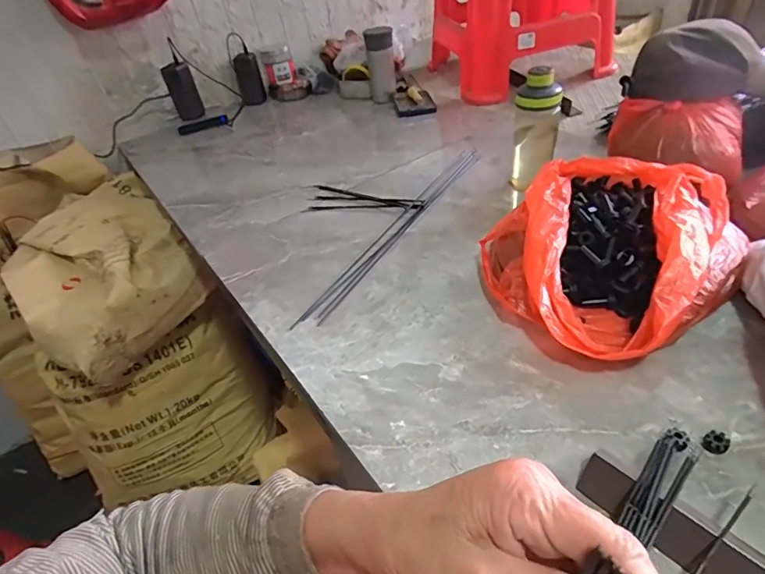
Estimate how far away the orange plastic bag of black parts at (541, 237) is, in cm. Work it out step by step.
Opposite edges: (479, 251), (748, 251)
Real size ≈ 34.2 cm
Apparent size = 748 − 479 = 269 px
Focal length ≈ 470 px
Depth = focal length × real size / apparent size = 470 × 34.2 / 269 = 59.8 cm
